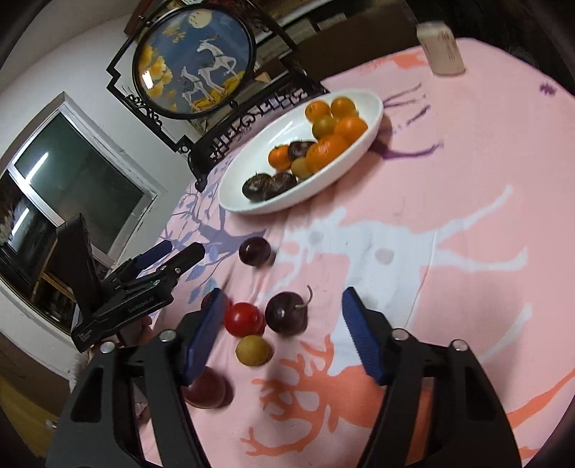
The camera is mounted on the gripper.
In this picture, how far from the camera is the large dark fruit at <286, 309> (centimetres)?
About 14.4 cm

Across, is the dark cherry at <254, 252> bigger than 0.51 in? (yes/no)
Yes

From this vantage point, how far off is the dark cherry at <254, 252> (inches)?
About 7.8 in

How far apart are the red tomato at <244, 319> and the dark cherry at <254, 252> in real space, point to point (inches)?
About 2.4 in

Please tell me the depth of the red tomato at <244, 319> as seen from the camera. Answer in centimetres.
About 15.9 cm

